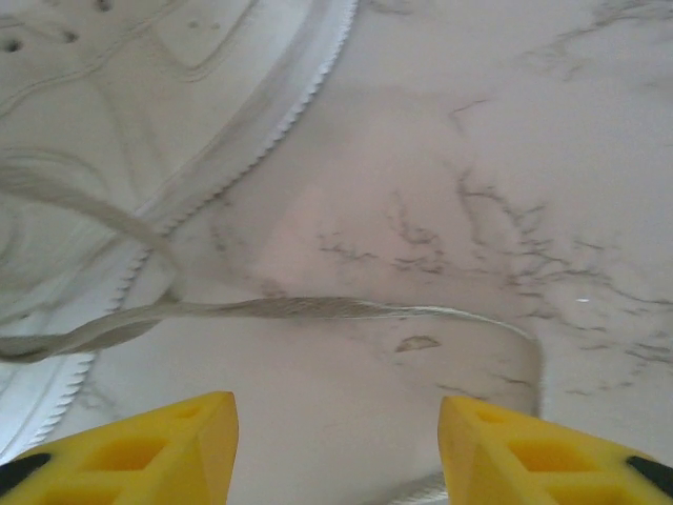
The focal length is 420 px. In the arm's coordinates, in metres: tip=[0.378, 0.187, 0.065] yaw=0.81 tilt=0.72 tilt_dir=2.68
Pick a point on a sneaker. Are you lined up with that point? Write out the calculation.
Sneaker: at (139, 104)
Where the gripper would land if lowered straight down: (378, 398)
Gap right in the picture: about -0.061 m
Gap up in the picture: about 0.088 m
Picture right, in the arm's axes = (cos(yaw), sin(yaw)) = (cos(0.81), sin(0.81)) = (0.689, 0.724)
Picture up, in the arm's axes = (-sin(yaw), cos(yaw)) = (-0.724, 0.689)
Move = gap right * picture right + gap up * picture up = -0.061 * (0.689, 0.724) + 0.088 * (-0.724, 0.689) = (-0.106, 0.016) m
Goal = tip + move = (0.378, 0.187) + (-0.106, 0.016) = (0.272, 0.203) m
Length of the move = sqrt((-0.106)^2 + 0.016^2) = 0.107 m
Lined up (within 0.02 m)? 0.107 >= 0.02, so no
